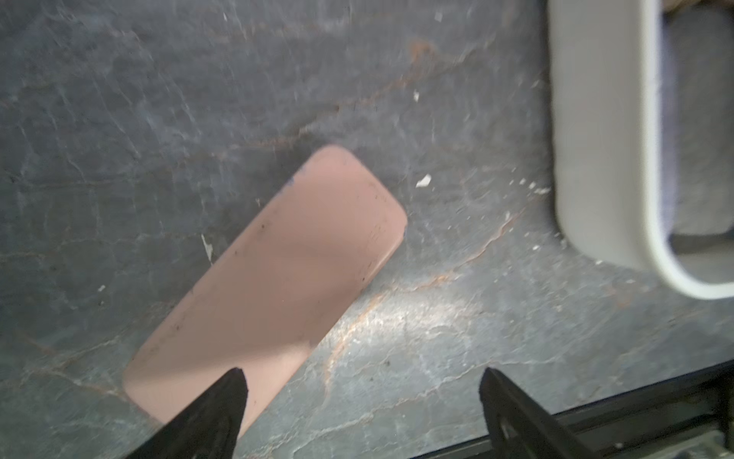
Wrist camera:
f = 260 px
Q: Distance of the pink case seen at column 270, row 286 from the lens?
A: 130 millimeters
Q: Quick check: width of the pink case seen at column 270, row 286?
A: 65 millimeters
